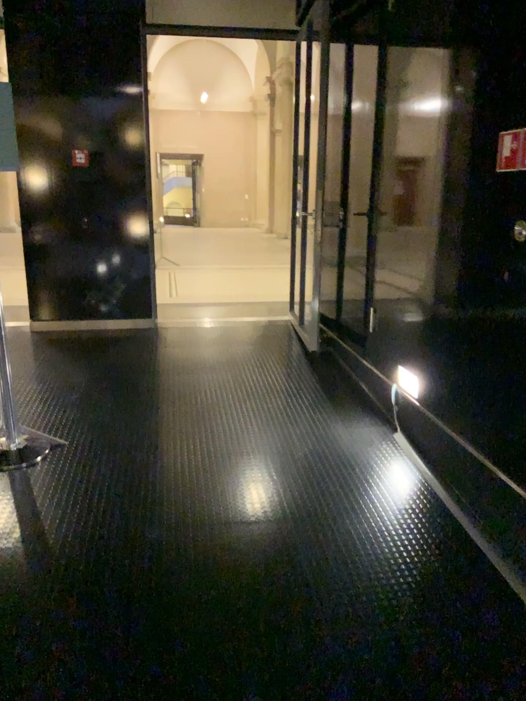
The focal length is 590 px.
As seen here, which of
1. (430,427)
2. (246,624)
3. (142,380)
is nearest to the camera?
(246,624)

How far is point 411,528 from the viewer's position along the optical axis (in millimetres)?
2496

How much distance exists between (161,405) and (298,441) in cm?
96

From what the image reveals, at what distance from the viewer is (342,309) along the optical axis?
14.2ft

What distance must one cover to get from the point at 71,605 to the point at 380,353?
8.07 feet

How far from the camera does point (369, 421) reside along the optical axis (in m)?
3.57

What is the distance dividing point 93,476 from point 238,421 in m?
0.94

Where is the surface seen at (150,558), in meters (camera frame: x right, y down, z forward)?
(-0.43, 0.84, 2.28)

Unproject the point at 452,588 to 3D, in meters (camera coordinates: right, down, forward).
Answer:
(0.70, 0.90, 2.15)

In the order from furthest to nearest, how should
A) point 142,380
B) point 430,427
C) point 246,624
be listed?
point 142,380
point 430,427
point 246,624

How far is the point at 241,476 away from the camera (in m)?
2.88

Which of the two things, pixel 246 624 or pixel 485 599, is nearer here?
pixel 246 624

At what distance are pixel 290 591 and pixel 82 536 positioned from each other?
892 mm

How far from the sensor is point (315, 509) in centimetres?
262

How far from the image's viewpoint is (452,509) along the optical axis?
8.65ft

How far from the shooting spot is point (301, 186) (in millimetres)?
4230

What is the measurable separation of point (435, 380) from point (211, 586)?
1.72 metres

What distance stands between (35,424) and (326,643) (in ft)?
7.01

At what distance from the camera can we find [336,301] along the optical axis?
434 centimetres

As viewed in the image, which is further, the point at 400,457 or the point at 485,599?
the point at 400,457

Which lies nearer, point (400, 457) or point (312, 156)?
point (400, 457)

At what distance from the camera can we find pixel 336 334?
4344 millimetres

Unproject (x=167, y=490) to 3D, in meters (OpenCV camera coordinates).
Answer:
(-0.44, 0.69, 2.75)
